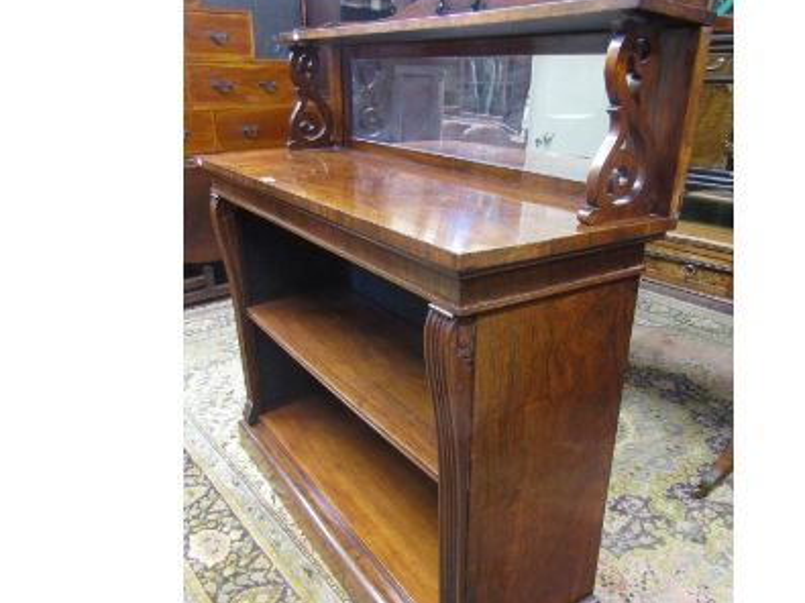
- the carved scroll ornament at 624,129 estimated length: 0.3 m
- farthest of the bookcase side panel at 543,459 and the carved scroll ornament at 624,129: The bookcase side panel
